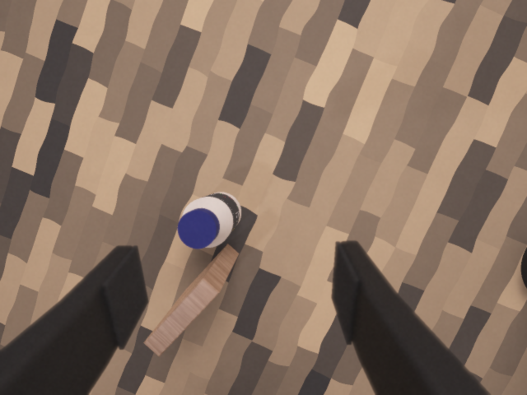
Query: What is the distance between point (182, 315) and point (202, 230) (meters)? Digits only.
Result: 0.065
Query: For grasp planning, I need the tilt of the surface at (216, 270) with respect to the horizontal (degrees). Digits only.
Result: 90
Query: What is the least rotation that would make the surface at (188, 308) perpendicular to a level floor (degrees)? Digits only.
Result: 90
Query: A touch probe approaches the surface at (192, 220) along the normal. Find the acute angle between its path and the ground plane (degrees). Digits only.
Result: 90
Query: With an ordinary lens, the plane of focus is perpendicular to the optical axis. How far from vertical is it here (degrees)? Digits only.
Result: 84
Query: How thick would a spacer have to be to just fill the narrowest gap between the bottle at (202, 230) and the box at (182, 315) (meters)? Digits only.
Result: 0.013
